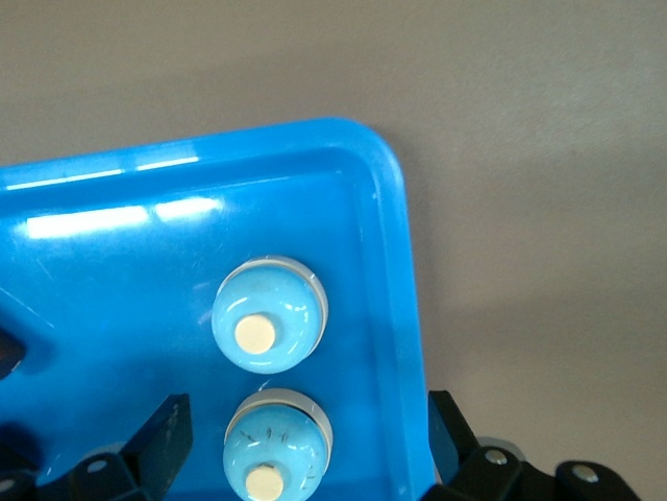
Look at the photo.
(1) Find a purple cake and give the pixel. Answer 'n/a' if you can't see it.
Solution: n/a
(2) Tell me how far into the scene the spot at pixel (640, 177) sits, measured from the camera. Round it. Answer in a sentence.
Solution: The spot at pixel (640, 177) sits about 8 in away.
